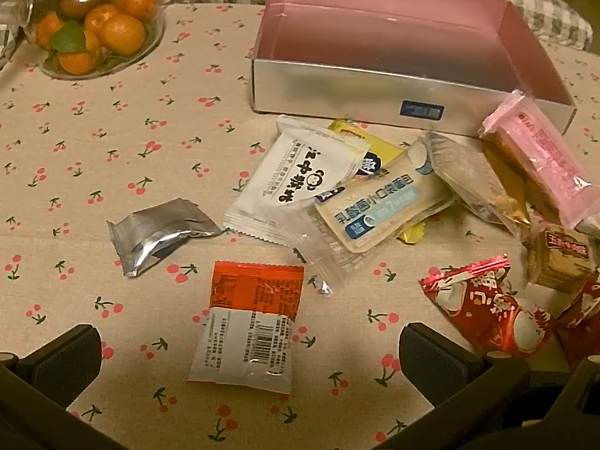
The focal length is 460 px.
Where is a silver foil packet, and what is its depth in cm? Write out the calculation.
Position in the image: (154, 236)
Opposite edges: (116, 252), (207, 215)
Span in the image = sqrt((207 - 116)^2 + (252 - 215)^2) = 98 px
Real span: about 6.0 cm
Distance from the camera = focal length * real span / span in the image = 460 * 6.0 / 98 = 28.2 cm
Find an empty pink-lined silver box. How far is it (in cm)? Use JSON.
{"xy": [384, 46], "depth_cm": 40.4}
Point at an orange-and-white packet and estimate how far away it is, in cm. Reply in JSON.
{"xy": [251, 326], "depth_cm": 22.7}
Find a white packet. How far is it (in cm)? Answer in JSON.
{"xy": [294, 177], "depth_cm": 27.0}
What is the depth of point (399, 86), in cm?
30.0
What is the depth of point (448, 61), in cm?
39.1
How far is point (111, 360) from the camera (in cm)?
22.8
